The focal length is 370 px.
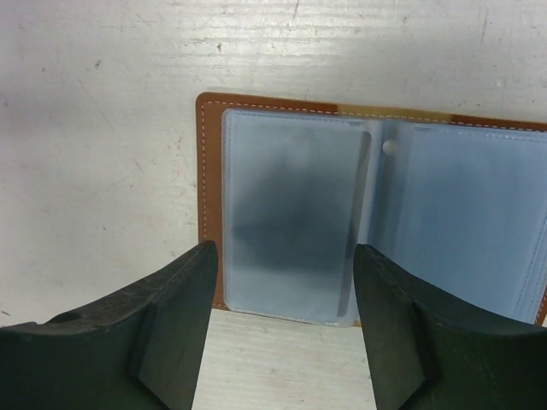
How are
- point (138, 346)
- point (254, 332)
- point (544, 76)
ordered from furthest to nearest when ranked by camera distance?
1. point (254, 332)
2. point (544, 76)
3. point (138, 346)

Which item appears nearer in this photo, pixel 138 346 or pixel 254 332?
pixel 138 346

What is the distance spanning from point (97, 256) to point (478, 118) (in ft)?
0.624

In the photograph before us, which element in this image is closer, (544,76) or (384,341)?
(384,341)

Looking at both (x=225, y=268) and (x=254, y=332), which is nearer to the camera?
(x=225, y=268)

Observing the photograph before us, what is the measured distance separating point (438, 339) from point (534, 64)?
4.73 inches

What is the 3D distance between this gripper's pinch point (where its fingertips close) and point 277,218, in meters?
0.016

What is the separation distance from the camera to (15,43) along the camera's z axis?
164mm

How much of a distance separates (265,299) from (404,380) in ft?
0.323

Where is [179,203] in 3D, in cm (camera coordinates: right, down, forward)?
(-4.4, -0.1, 17.7)

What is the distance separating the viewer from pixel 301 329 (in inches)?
7.47

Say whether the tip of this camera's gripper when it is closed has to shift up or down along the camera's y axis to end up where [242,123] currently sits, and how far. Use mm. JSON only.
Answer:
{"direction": "up", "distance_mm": 51}

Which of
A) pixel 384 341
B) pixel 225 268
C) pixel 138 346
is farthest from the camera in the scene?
pixel 225 268

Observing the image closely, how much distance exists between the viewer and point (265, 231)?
0.533ft

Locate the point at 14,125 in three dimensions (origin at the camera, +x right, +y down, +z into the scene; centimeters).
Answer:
(-12.1, -3.8, 17.8)

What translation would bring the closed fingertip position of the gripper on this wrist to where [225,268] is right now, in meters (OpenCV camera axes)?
(-0.027, 0.012, 0.026)

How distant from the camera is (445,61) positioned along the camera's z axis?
0.444 ft

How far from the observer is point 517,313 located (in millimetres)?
147

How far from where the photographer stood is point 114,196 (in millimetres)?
182

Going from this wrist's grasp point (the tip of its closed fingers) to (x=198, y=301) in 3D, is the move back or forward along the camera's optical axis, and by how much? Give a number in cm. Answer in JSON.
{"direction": "back", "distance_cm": 3.0}

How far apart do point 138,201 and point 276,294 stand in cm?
8.0

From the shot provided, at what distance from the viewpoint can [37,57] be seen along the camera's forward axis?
0.164 meters

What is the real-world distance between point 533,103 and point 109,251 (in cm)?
20.2

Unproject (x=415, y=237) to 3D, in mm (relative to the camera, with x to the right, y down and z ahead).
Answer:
(58, 13, 149)

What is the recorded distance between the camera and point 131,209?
183mm

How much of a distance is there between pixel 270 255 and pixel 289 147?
0.050 metres

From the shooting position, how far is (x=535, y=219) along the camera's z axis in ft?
0.433
